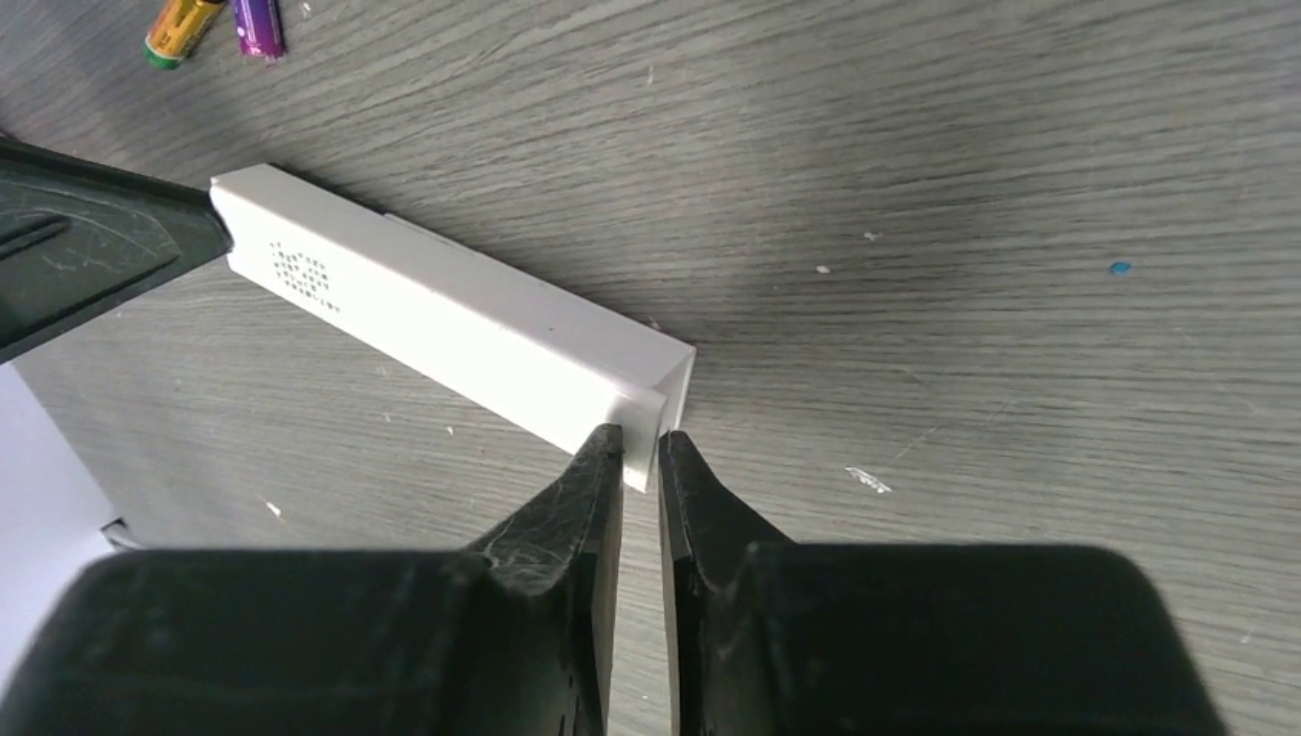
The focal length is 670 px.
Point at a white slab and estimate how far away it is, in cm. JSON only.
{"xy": [571, 368], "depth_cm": 14.5}
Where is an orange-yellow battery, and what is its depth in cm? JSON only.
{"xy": [183, 39], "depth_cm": 19.0}
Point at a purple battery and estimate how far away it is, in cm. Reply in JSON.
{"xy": [260, 34], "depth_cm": 17.2}
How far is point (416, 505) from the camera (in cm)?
27.1
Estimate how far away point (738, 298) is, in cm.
14.6
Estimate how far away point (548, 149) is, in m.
0.15
